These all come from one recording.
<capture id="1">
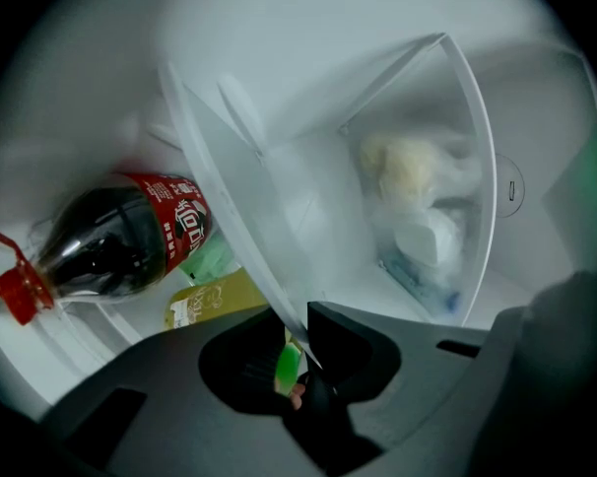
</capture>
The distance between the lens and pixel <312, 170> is thirty-one centimetres.
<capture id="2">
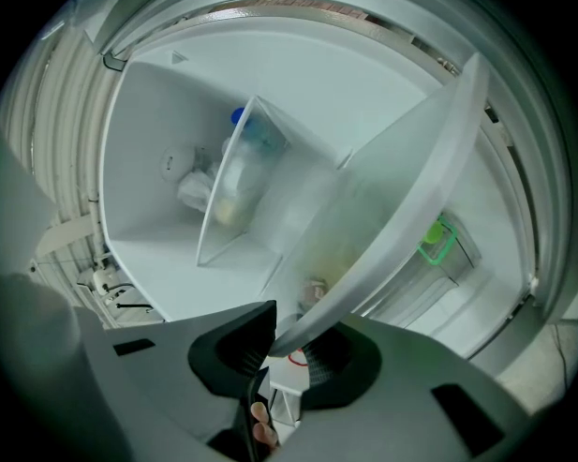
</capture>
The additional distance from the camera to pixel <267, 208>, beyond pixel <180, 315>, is thirty-one centimetres.
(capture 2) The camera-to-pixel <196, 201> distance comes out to thirty-seven centimetres.
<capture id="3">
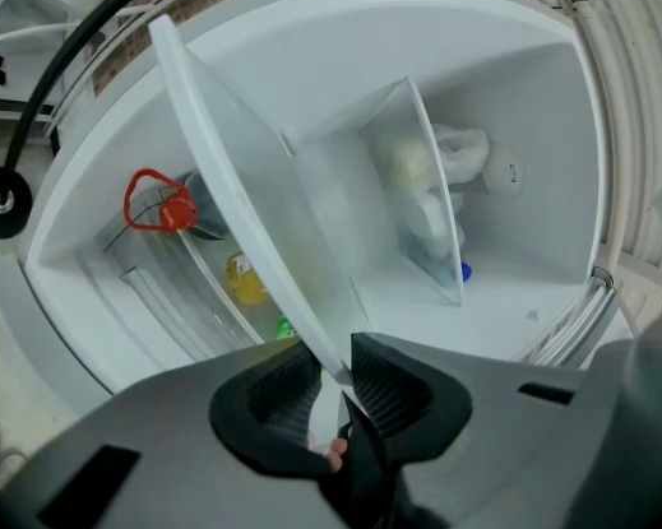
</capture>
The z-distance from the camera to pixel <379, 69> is fourteen centimetres.
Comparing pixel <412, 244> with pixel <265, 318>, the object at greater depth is pixel <412, 244>.
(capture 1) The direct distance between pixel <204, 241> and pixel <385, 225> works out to thirty-five centimetres.
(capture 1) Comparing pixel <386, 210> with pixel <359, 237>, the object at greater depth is pixel <359, 237>.
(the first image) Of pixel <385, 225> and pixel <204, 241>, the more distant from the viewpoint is pixel <385, 225>.
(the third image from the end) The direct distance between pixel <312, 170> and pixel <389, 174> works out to sixteen centimetres.
